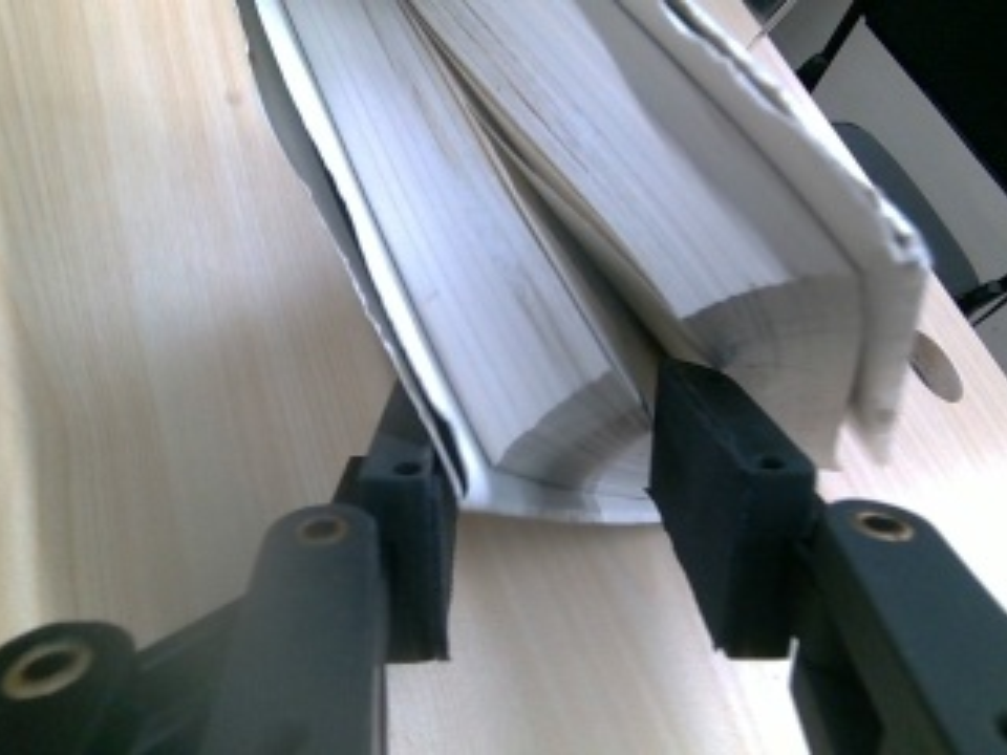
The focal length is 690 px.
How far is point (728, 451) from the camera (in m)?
0.08
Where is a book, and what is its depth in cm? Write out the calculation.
Position in the image: (596, 215)
Edge pixels: (347, 261), (923, 261)
Apparent span = 923 − 347 = 576 px
Actual span ≈ 7.5 cm
Depth = focal length × actual span ÷ apparent span = 690 × 7.5 ÷ 576 = 9.0 cm
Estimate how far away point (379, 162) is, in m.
0.10
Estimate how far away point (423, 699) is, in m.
0.17
